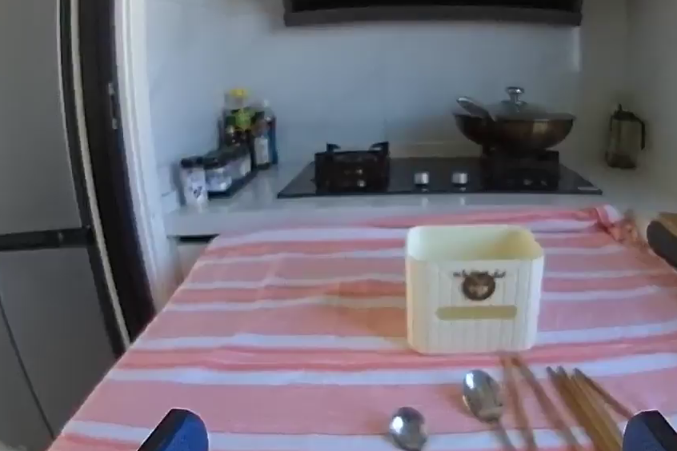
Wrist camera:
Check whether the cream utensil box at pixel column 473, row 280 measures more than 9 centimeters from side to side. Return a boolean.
true
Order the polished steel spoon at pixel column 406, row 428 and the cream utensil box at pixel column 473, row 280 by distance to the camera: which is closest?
polished steel spoon
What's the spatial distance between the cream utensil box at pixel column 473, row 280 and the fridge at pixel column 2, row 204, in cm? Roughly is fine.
116
